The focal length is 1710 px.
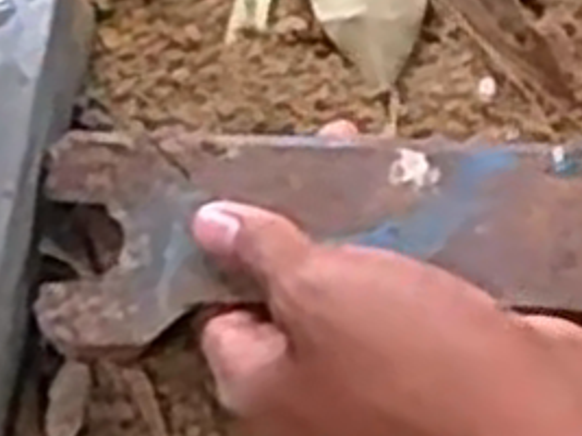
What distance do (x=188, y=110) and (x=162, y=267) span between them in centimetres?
6.3

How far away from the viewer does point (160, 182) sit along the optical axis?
52.2 cm

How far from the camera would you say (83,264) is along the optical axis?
21.43 inches

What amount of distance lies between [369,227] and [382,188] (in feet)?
0.041

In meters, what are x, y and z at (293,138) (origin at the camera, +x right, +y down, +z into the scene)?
(0.001, -0.025, 0.529)

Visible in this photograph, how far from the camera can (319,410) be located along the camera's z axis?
18.53 inches

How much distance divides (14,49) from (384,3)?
12.2 cm

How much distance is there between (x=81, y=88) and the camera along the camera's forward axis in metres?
0.559

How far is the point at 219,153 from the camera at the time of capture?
0.525 metres

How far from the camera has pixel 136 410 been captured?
54.4 centimetres

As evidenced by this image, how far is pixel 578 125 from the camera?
1.799 feet

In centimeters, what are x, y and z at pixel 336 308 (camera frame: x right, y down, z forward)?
(1.2, 2.4, 45.8)

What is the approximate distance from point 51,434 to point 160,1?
14.7cm

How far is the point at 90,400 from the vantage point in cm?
55.0

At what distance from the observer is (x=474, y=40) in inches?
21.80

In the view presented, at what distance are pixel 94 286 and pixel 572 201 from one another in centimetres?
14.8

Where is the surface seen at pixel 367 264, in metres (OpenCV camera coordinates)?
(0.021, 0.013, 0.466)
